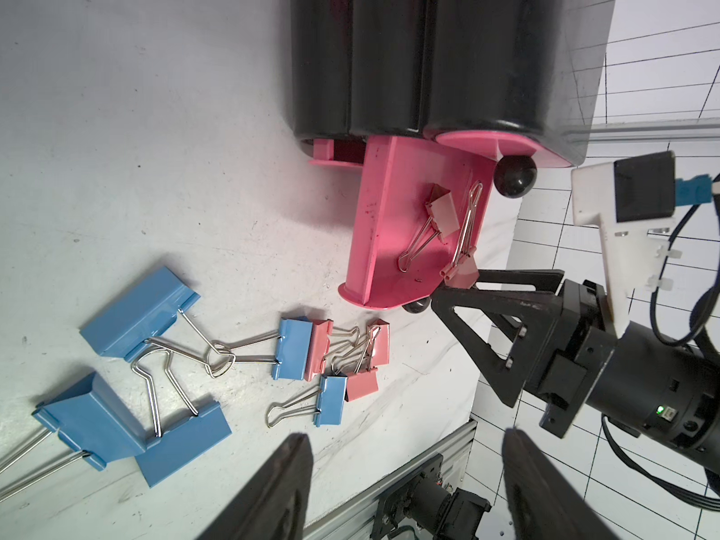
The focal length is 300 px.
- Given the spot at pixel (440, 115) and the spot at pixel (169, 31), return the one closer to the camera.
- the spot at pixel (440, 115)
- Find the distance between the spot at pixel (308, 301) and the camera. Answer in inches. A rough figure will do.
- 12 inches
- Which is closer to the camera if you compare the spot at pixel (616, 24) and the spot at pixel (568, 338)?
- the spot at pixel (568, 338)
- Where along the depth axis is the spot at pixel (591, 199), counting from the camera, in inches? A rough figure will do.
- 6 inches
